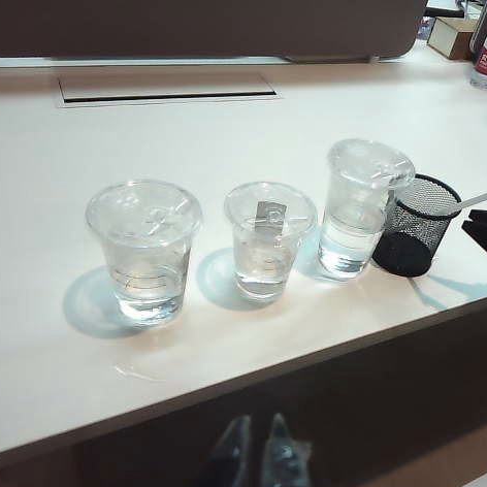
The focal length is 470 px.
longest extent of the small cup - 12 cm
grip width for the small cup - 8 cm
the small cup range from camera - 46 cm
